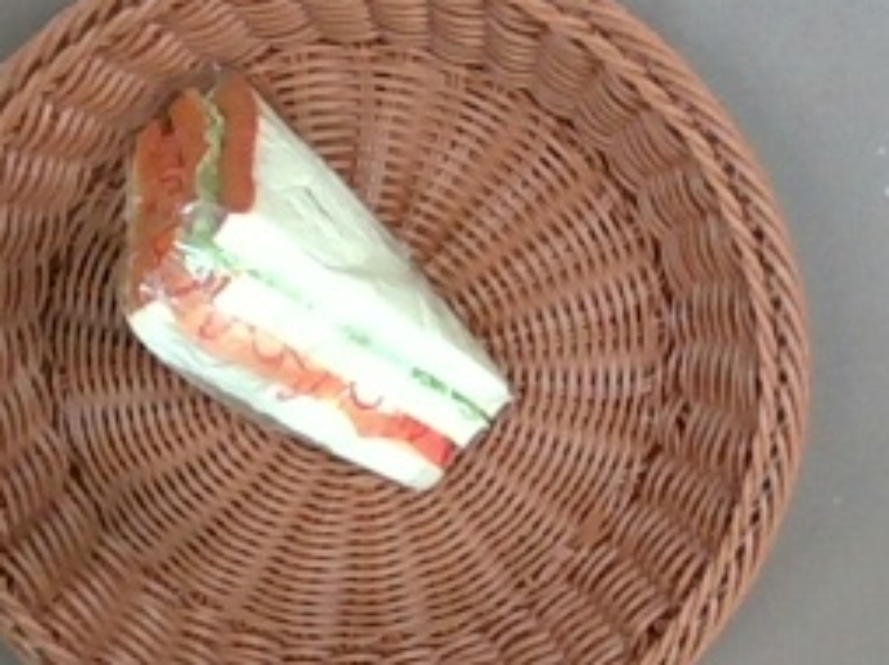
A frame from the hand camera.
Q1. Would someone be mistaken to describe the basket at pixel column 642, row 568 as bigger than the sandwich at pixel column 302, row 302?
(A) no (B) yes
A1. A

Q2. For a product photo, which of the basket at pixel column 642, row 568 or the sandwich at pixel column 302, row 302 would fit in the smaller light tent?
(A) the basket (B) the sandwich
A2. B

Q3. Would the basket at pixel column 642, row 568 appear on the right or left if this photo were shown mirrored?
(A) right (B) left
A3. B

